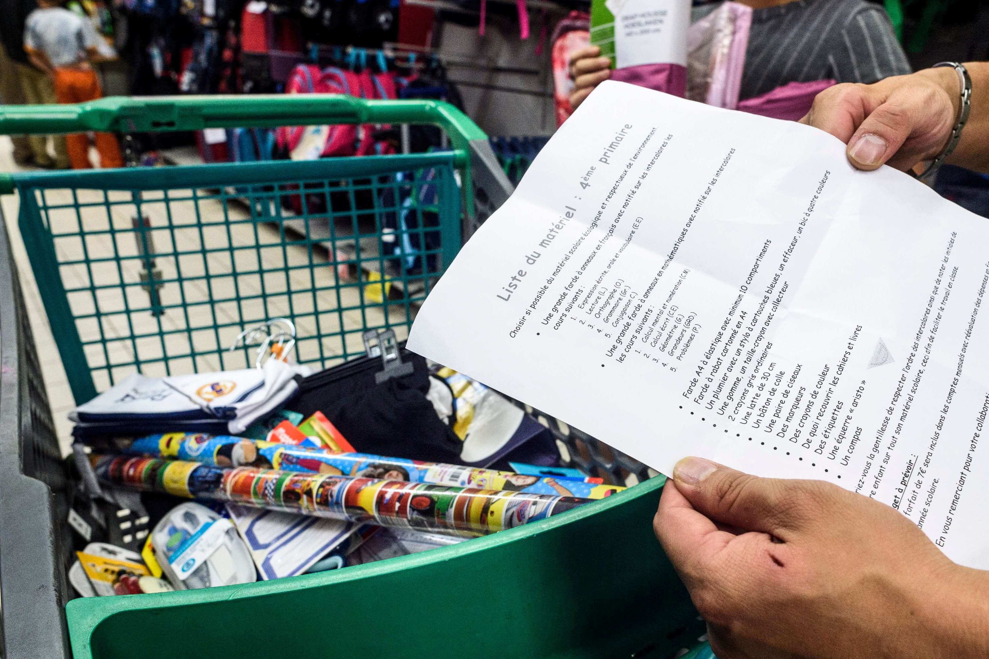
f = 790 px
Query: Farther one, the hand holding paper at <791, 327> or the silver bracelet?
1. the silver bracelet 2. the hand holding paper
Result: 1
